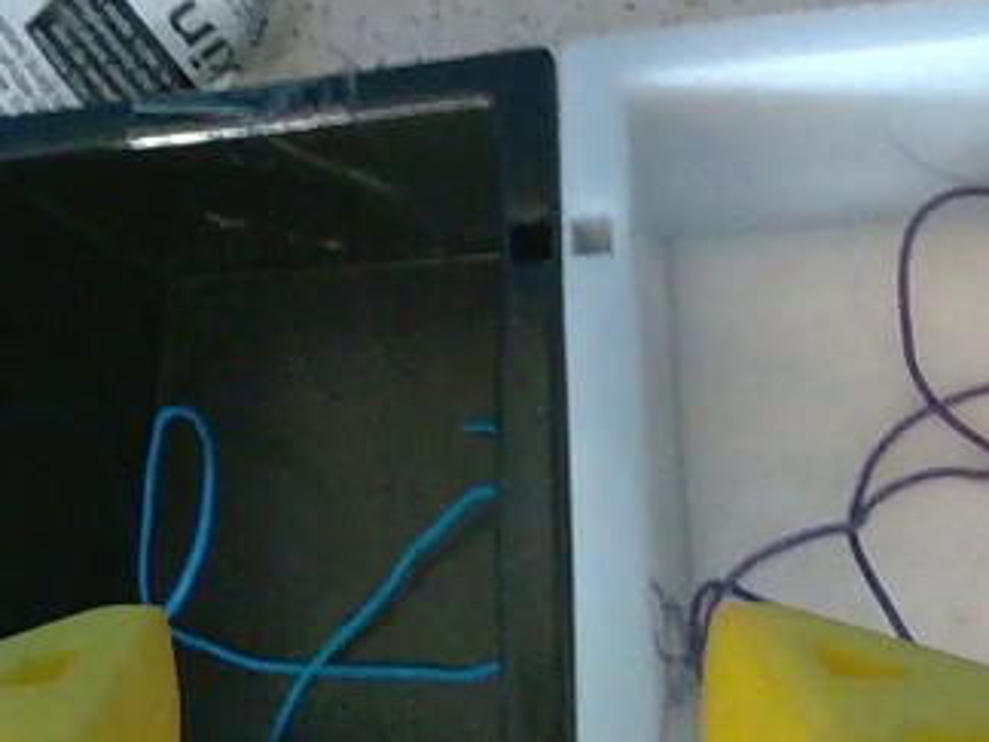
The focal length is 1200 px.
**Question:** What is the fingertip distance to the black bin near <315, 264>? A rough figure will do.
**Answer:** 7 inches.

**Question:** In this image, is the white plastic bin near <752, 163> less than 3 inches from the tips of the fingers? (yes/no)
**Answer:** No.

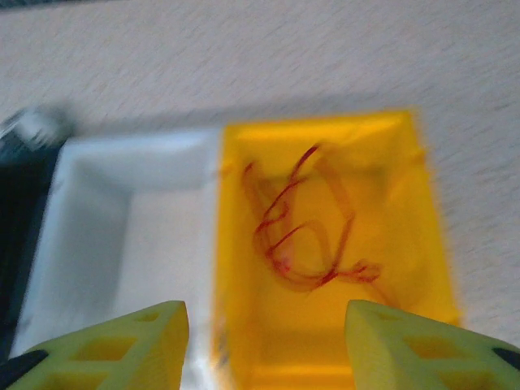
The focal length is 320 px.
**Question:** What is the fingertip distance to the yellow bin near <329, 221>? A rough figure will do.
**Answer:** 6 inches.

